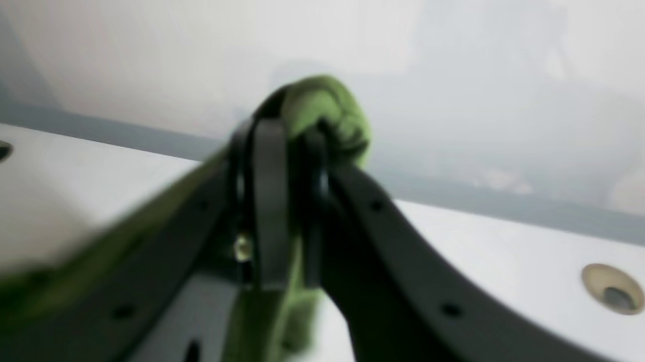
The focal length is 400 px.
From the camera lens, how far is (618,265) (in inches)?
21.14

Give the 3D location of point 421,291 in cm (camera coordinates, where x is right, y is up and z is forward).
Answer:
(1.5, -1.7, 6.3)

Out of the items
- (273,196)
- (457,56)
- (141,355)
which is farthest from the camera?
(457,56)

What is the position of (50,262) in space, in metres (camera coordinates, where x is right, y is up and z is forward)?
(-0.351, -0.106, 0.490)

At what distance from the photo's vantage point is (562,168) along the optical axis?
0.609 metres

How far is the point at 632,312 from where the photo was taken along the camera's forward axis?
0.493 m

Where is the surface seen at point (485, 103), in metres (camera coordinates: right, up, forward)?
(0.221, 0.106, 0.564)

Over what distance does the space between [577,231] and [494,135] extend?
0.754 feet

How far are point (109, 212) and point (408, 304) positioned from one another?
588 millimetres

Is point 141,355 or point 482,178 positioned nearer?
point 141,355

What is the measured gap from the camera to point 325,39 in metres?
0.543

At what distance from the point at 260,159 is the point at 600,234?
736 mm

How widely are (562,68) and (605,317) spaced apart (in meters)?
0.298

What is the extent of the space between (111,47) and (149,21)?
0.093 meters

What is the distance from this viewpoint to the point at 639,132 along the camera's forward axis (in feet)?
1.817

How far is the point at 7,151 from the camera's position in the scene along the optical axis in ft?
2.068

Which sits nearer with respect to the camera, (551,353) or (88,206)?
(551,353)

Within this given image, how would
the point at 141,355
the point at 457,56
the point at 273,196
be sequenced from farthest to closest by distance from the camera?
the point at 457,56
the point at 273,196
the point at 141,355

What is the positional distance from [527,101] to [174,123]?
1.806 ft

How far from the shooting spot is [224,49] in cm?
57.8

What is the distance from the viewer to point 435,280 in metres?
0.066

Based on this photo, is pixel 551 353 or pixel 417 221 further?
pixel 417 221

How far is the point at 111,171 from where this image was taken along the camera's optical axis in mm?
612
